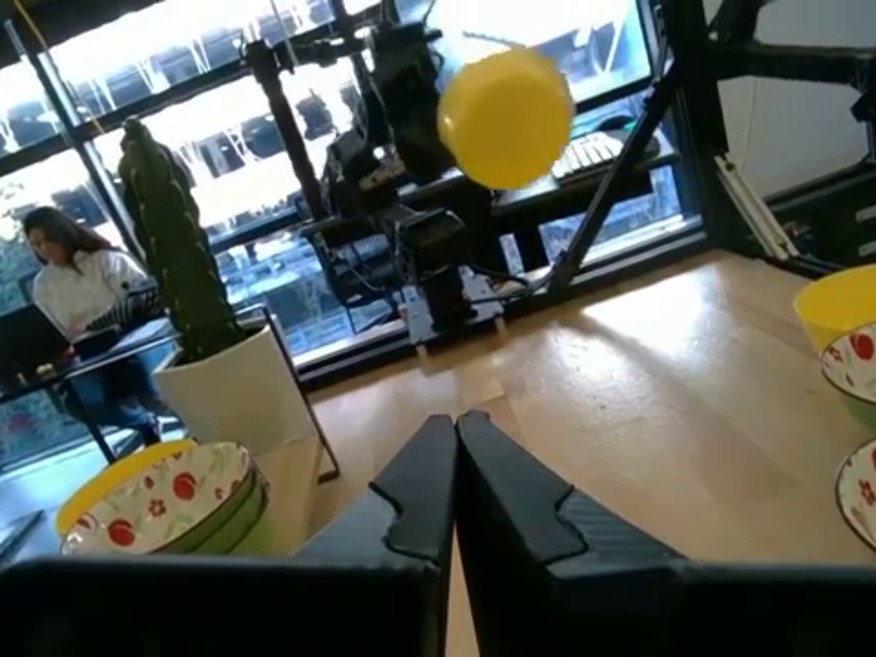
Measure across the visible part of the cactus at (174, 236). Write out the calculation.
True span ≈ 5.7 cm
Edges: (144, 247), (200, 227)
Span in the image = √((200 − 144)² + (247 − 227)²) = 59 px
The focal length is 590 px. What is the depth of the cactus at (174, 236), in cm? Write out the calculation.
Depth = focal length × true span ÷ span in the image = 590 × 5.7 ÷ 59 = 57.0 cm
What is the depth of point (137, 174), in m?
0.55
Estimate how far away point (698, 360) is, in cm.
52.9
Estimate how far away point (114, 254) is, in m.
2.50
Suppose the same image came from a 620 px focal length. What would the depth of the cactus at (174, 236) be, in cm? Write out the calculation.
Depth = focal length × true span ÷ span in the image = 620 × 5.7 ÷ 59 = 59.9 cm
